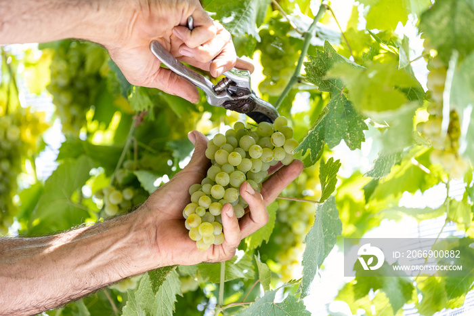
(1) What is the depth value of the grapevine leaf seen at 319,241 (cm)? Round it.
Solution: 67 cm
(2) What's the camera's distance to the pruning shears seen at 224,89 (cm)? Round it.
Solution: 64 cm
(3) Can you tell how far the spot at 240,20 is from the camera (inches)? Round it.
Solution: 28 in
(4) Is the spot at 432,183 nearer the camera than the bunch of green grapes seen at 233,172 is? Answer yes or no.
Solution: no
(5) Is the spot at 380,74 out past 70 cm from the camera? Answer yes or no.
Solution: no
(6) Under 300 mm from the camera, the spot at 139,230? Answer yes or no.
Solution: no
